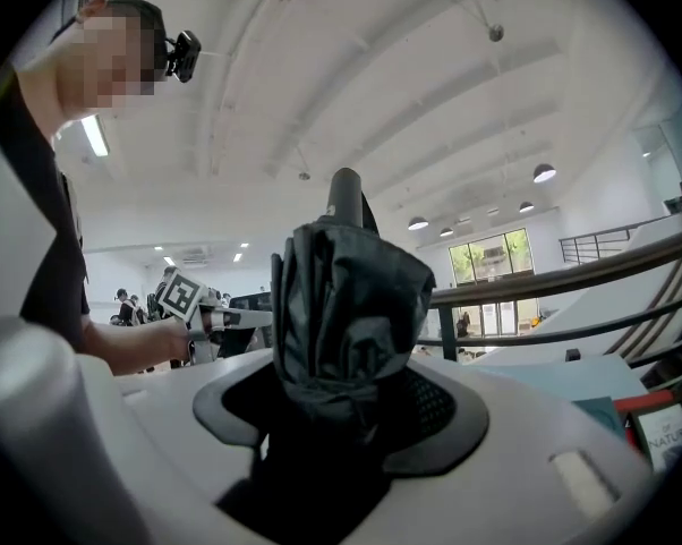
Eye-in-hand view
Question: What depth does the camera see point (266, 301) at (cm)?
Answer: Roughly 100.6 centimeters

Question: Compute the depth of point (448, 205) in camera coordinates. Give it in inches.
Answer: Roughly 193.9 inches

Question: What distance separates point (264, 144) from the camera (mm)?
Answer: Roughly 2284 millimeters

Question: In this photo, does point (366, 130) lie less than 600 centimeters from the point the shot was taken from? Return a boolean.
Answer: True

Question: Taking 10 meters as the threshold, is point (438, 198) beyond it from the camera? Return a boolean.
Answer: False

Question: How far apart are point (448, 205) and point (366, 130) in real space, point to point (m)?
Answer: Roughly 3.920 meters

